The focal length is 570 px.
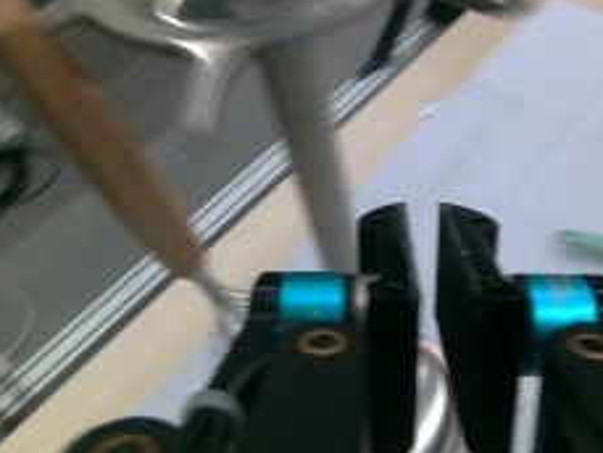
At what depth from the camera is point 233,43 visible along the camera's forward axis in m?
0.114

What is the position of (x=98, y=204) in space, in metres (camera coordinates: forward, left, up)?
(1.506, 0.504, 0.057)

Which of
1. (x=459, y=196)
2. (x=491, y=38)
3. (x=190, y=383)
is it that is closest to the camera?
(x=190, y=383)

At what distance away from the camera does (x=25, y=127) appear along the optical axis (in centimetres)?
172.7

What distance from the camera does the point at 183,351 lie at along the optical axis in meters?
0.519

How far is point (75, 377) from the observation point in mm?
536

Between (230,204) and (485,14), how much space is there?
0.842 metres

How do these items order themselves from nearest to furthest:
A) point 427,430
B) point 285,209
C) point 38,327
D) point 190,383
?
point 427,430 < point 190,383 < point 285,209 < point 38,327

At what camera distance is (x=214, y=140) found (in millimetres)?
1563

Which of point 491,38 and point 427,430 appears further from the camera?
point 491,38

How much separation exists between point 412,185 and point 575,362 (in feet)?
1.689

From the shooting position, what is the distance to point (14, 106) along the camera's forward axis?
179.2cm

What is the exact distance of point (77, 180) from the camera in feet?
5.147

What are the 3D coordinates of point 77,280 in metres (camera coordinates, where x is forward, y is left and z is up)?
(1.382, 0.509, -0.124)

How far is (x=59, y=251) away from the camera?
144.3cm

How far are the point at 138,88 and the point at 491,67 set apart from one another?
1.315 meters

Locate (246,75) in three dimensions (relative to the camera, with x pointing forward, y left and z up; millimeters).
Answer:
(1696, 155, 442)

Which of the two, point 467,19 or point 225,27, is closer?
point 225,27

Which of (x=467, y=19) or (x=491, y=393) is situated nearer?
(x=491, y=393)

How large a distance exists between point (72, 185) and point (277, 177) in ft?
1.803

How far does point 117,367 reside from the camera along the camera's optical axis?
20.89 inches

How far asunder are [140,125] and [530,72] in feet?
4.077

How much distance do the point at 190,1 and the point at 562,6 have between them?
0.704m
